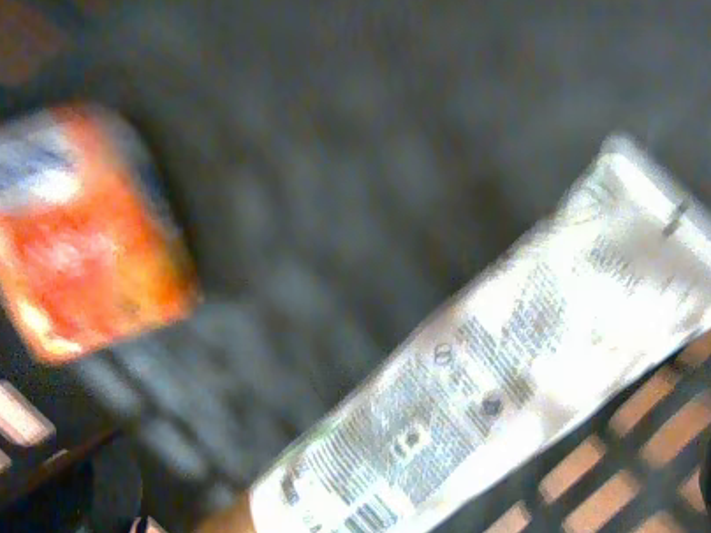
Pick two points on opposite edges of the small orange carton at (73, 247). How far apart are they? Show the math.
True size ≈ 7.6 cm
Edges: (21, 121), (112, 340)
Size in the image = sqrt((112 - 21)^2 + (340 - 121)^2) = 237 px
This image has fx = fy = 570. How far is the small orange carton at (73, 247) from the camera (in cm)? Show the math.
Depth = focal length * true size / size in the image = 570 * 7.6 / 237 = 18.3 cm
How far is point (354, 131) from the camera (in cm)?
22.2
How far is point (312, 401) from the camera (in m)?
0.230
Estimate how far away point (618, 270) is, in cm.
17.6
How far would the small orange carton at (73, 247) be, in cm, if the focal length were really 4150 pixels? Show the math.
Depth = focal length * true size / size in the image = 4150 * 7.6 / 237 = 133.1 cm
